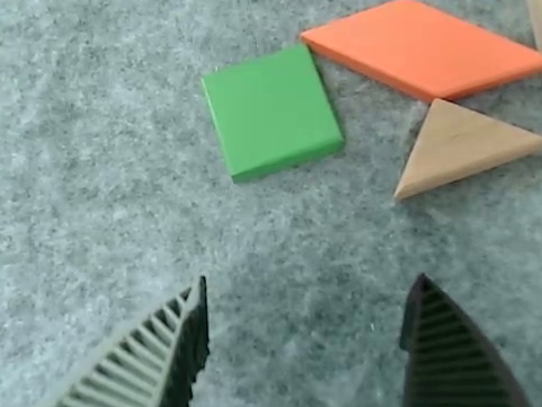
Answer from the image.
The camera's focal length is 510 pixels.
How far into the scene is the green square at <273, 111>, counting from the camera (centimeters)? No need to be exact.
14 cm
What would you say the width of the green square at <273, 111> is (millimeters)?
32 mm
